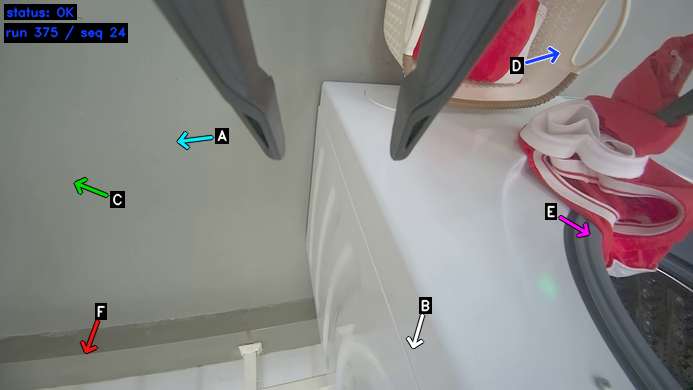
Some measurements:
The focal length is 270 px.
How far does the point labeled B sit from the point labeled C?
Approximately 584 mm

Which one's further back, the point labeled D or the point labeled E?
The point labeled D

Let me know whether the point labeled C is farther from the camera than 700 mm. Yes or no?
No

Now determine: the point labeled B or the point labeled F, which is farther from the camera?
The point labeled F

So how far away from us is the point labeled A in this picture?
Approximately 437 mm

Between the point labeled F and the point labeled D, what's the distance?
Approximately 1252 mm

